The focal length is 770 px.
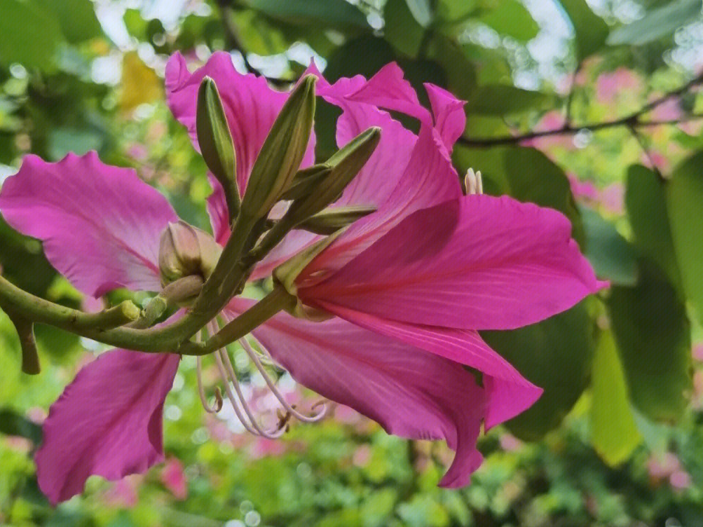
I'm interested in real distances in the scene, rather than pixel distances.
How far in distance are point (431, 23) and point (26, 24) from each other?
0.29 metres

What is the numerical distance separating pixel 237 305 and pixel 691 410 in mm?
2094

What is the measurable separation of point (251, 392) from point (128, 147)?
52 cm

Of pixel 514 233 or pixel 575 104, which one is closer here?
pixel 514 233

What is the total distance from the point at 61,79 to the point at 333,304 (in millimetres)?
609

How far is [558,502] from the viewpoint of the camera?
229cm

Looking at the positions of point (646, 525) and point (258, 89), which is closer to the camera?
point (258, 89)

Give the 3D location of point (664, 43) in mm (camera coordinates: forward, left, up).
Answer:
(724, -295, 207)

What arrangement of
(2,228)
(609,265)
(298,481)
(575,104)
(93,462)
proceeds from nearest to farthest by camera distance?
(93,462), (609,265), (2,228), (575,104), (298,481)

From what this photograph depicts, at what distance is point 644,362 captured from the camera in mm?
500

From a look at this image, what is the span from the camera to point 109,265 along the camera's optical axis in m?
0.33

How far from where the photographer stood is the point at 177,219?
1.04 feet

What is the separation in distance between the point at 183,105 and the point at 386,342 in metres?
0.13

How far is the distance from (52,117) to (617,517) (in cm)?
219

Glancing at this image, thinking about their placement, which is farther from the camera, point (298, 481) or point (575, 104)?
point (298, 481)

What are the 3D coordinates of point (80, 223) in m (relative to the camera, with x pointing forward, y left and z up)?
(0.32, 0.11, 0.02)

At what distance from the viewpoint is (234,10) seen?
71 centimetres

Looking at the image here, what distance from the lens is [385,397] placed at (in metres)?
0.28

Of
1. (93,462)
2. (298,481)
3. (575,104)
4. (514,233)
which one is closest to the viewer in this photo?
(514,233)

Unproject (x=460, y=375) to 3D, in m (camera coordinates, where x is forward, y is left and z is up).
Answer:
(0.27, -0.04, -0.04)

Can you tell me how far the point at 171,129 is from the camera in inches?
44.1

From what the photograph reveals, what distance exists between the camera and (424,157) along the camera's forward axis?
0.23m

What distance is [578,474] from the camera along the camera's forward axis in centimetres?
239
